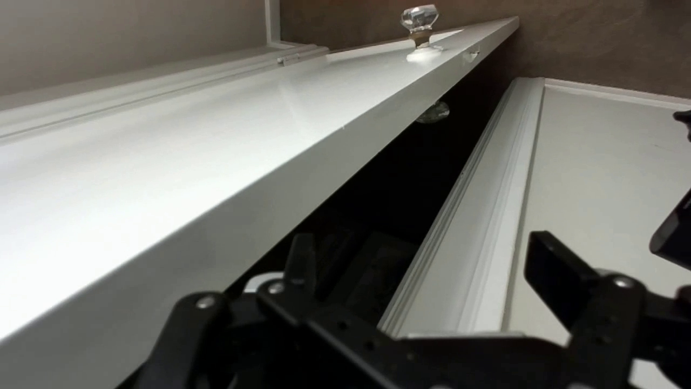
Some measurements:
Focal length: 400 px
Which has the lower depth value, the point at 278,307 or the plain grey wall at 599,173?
point at 278,307
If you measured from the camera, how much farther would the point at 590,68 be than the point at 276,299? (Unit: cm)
122.5
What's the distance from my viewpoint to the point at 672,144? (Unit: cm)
88.0
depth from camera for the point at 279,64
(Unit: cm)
132.1
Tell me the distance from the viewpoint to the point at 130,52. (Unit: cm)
110.9
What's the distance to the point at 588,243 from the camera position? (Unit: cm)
50.4
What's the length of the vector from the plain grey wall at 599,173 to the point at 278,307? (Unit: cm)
76.7
